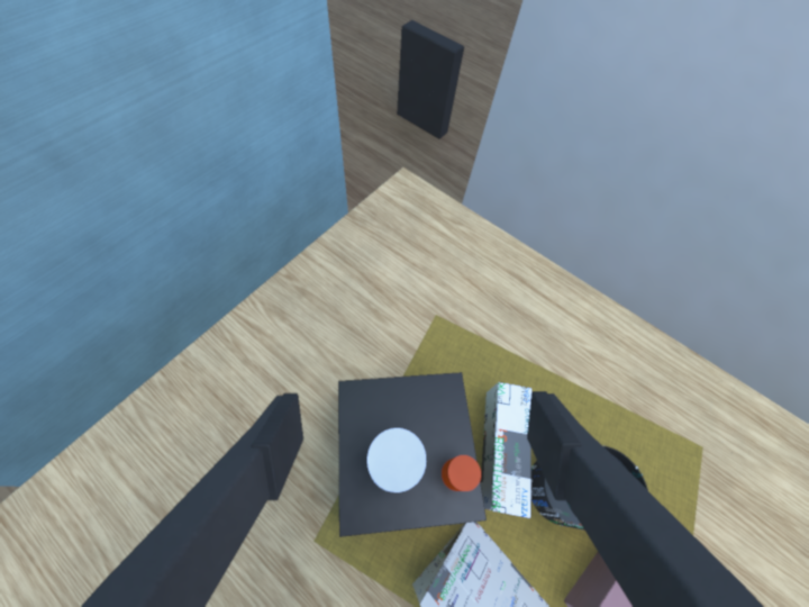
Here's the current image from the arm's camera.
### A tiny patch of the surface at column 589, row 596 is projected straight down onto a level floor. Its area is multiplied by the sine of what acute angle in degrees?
0 degrees

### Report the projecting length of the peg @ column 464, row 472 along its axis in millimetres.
30 mm

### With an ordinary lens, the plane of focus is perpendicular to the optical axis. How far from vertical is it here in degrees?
63 degrees

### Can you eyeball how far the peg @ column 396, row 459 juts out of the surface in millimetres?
59 mm

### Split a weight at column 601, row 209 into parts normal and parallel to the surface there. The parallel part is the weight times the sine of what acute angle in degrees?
90 degrees

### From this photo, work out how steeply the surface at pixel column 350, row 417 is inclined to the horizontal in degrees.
0 degrees

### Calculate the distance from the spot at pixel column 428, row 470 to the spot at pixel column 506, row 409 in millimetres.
96 mm

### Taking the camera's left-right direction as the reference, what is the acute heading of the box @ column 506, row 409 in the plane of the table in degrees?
80 degrees

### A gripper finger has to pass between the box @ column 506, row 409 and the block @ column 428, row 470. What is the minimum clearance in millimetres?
13 mm

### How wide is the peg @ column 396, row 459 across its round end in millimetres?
36 mm

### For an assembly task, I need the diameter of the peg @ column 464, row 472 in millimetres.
22 mm

